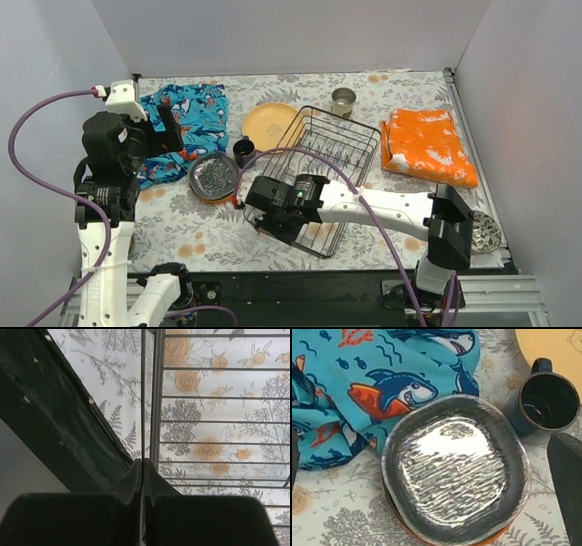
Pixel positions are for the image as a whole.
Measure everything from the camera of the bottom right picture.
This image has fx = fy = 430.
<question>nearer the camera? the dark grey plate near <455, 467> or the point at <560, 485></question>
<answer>The point at <560, 485>.</answer>
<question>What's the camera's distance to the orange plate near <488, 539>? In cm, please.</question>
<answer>44.4 cm.</answer>
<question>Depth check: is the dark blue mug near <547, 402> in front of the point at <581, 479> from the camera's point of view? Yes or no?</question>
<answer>No.</answer>
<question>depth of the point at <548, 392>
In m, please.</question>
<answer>0.468 m.</answer>
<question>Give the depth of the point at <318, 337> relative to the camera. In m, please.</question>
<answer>0.426 m.</answer>
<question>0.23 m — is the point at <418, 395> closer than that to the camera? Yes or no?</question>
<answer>No.</answer>
